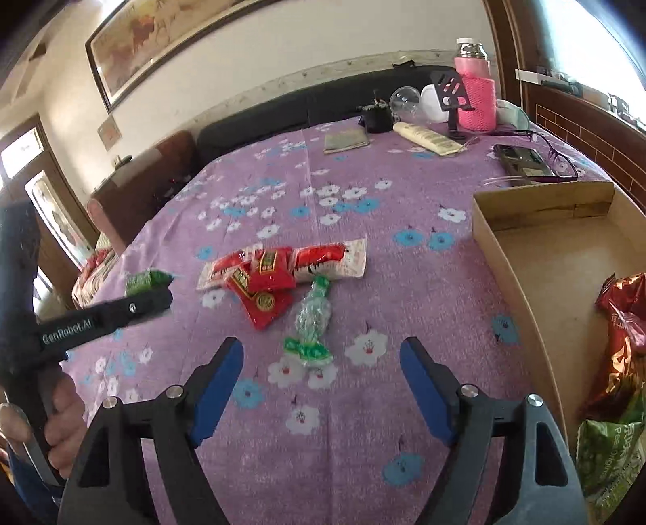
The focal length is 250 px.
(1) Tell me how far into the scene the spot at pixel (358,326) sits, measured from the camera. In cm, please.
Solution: 15.5
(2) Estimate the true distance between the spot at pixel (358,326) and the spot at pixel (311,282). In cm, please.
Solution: 5.6
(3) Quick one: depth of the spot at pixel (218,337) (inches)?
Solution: 7.1
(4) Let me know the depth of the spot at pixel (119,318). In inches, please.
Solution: 4.6
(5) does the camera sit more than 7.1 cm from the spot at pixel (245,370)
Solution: yes
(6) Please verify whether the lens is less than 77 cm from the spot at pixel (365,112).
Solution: yes
